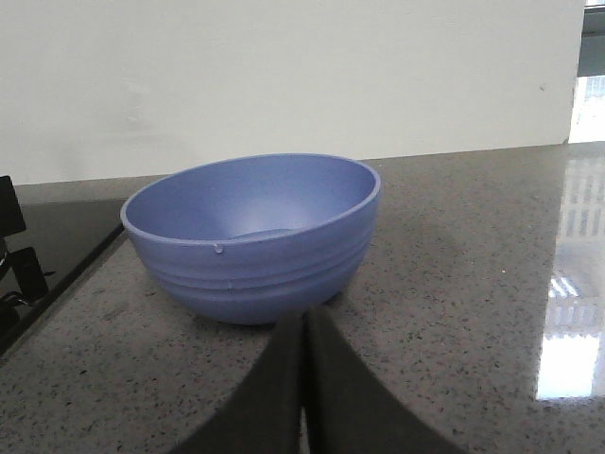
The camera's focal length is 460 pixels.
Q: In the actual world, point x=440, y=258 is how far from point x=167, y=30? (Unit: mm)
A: 399
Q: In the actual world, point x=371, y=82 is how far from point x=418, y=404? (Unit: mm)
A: 421
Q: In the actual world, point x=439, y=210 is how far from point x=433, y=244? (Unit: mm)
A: 70
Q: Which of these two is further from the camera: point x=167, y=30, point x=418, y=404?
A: point x=167, y=30
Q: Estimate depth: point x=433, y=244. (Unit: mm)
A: 344
